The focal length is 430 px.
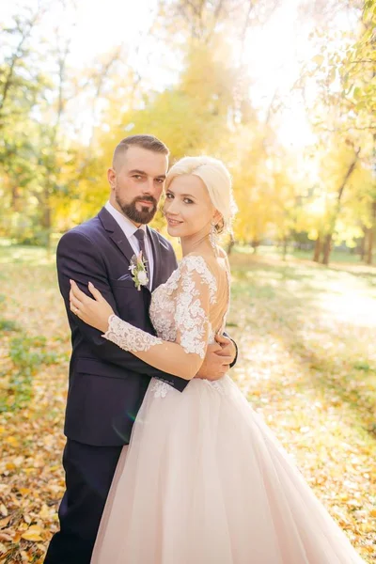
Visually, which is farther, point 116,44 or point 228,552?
point 116,44

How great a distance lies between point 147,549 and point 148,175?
91.4 inches

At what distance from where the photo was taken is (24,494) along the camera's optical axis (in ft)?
14.4

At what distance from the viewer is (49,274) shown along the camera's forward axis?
1806cm

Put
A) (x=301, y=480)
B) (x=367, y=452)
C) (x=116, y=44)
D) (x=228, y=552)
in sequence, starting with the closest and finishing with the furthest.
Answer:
1. (x=228, y=552)
2. (x=301, y=480)
3. (x=367, y=452)
4. (x=116, y=44)

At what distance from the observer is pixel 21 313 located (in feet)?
38.0

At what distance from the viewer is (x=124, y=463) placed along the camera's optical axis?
8.59 feet

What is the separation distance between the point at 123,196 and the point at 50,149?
15415 mm

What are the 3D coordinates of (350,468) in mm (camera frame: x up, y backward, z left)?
(-2303, -5262, -2002)

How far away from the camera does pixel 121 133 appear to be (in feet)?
41.2

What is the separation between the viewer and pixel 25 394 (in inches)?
261

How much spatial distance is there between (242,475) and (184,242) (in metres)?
1.46

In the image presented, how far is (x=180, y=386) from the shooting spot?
8.54ft

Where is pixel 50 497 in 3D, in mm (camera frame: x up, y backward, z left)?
(-2234, -4414, 1426)

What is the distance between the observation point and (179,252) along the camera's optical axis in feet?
38.9

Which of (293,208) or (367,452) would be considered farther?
(293,208)

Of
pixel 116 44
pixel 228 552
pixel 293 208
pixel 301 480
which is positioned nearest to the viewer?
pixel 228 552

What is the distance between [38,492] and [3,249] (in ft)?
84.6

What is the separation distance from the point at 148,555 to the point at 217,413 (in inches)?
33.7

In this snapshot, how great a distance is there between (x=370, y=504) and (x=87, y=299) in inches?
159

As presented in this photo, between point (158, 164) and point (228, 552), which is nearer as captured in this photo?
point (228, 552)

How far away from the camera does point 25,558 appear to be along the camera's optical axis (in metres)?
3.55

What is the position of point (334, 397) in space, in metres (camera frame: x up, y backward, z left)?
(-2.02, -7.48, -2.57)
